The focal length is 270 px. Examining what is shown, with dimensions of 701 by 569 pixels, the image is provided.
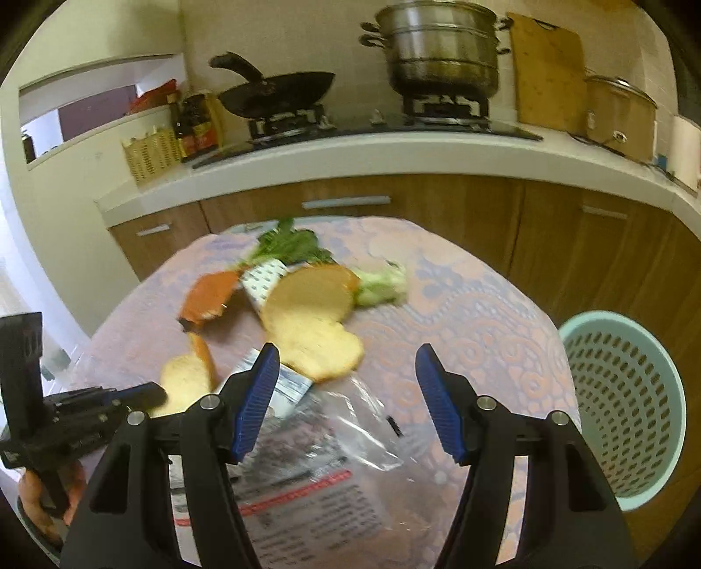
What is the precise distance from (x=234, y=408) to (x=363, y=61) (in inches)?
39.34

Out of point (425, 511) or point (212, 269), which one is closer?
point (425, 511)

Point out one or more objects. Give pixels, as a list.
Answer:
- clear bag [316, 442]
- teal perforated basket [626, 394]

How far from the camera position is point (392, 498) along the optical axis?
0.126 metres

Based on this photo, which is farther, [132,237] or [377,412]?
[132,237]

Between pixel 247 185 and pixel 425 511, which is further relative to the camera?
pixel 247 185

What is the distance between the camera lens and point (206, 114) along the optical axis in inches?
30.04

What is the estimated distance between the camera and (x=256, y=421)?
8.3cm

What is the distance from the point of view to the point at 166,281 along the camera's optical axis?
0.336 m

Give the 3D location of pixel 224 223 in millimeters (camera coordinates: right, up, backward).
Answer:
(-250, 125, -492)

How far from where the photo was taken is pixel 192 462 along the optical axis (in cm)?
5.0

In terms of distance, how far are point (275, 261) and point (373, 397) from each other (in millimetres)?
164

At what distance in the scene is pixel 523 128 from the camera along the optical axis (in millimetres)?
552

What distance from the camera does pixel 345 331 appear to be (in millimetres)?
223

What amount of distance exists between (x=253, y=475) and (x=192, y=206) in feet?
1.670

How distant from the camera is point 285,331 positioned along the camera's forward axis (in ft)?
0.636

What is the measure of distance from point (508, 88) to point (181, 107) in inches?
45.35

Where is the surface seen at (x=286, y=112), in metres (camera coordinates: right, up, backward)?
(-0.155, 0.426, -0.552)
